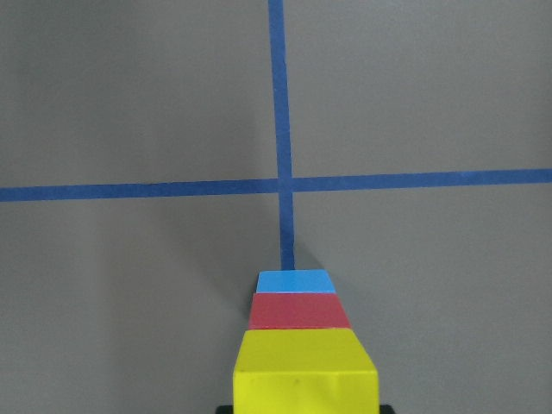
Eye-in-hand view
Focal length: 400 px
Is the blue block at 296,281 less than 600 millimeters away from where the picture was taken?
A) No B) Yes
B) Yes
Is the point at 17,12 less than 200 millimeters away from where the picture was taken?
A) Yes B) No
B) No
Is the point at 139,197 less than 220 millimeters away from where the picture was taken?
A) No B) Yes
A) No
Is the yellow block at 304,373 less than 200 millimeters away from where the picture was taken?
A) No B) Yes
B) Yes
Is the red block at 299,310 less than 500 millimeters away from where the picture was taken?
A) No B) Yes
B) Yes
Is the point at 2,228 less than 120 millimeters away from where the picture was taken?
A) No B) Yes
A) No
